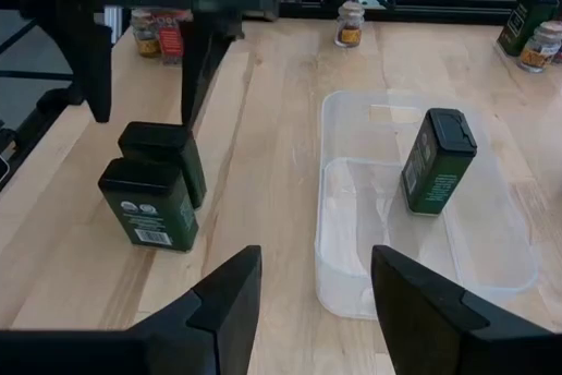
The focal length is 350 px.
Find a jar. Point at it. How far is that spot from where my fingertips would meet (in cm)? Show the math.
Where the fingertips would meet: at (316, 257), depth ≈ 10.9 cm
Jar: at (544, 45), depth ≈ 48.1 cm
Forward = object depth − fingertip depth = 48.1 − 10.9 = 37.2 cm
Right of the fingertips ≈ 35.1 cm
Down from the fingertips ≈ -22.8 cm
Straight-line distance = √(forward² + right² + down²) = √(37.2² + 35.1² + (-22.8)²) = 56.0 cm
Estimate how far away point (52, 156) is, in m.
0.392
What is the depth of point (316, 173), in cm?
37.7
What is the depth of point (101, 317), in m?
0.275
